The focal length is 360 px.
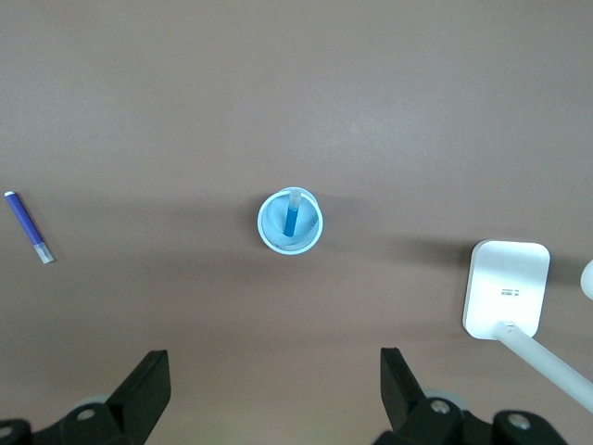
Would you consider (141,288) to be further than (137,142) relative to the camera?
Yes

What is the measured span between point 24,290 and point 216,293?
1.135ft

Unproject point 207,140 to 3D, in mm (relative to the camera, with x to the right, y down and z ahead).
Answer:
(-147, -134, 574)

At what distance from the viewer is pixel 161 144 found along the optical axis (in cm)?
57.8

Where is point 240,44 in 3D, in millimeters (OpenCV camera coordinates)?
(-89, -274, 546)

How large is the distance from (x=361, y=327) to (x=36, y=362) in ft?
1.97

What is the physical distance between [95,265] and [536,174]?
2.445 feet

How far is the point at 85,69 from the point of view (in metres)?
0.56

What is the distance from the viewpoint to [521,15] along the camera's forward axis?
0.52m

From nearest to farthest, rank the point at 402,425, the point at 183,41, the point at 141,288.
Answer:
1. the point at 402,425
2. the point at 183,41
3. the point at 141,288

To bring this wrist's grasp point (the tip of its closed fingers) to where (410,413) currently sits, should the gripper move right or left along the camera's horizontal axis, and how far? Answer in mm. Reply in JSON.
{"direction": "right", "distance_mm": 44}

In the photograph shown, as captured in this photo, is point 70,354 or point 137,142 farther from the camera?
point 70,354

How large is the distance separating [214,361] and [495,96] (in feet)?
2.09

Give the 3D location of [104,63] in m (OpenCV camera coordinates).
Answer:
(-0.306, -0.253, 0.559)

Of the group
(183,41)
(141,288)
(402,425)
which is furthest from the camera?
(141,288)

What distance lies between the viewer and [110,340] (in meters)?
0.64

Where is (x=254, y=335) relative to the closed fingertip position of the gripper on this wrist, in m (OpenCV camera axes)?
(-0.067, 0.135, 0.464)

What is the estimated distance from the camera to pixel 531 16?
52.1 centimetres

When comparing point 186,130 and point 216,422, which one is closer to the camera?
point 186,130

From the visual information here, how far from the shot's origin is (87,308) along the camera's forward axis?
63.2cm

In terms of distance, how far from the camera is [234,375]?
0.64 m

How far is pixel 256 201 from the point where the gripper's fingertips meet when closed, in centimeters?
43.8

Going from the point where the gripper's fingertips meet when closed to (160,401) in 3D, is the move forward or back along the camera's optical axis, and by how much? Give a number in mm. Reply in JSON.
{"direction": "back", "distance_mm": 23}

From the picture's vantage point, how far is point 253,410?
65.3 centimetres

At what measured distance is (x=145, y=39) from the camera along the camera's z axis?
1.806 ft

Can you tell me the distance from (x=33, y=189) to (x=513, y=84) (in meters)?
0.79

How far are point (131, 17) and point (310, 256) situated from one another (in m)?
0.47
